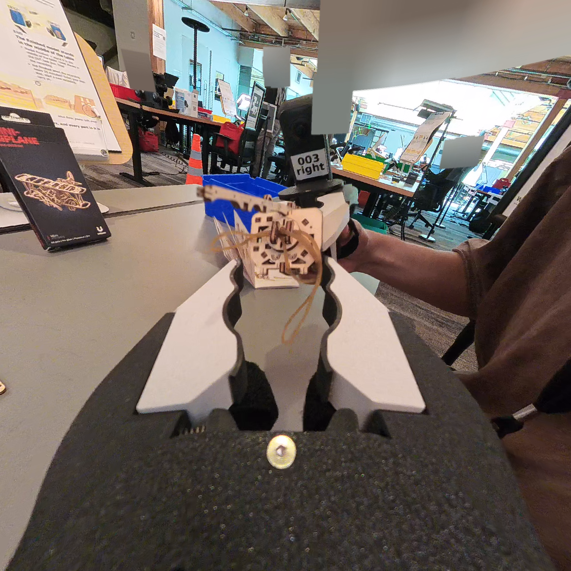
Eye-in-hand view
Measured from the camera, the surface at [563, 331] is 7.1 inches away.
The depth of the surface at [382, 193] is 65.8 inches.
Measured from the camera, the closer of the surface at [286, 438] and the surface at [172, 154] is the surface at [286, 438].
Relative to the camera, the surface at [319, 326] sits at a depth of 15.0 inches.
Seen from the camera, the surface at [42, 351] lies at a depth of 9.8 inches.
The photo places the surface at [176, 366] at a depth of 2.8 inches.
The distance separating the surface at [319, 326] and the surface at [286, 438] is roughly 13.2 inches.
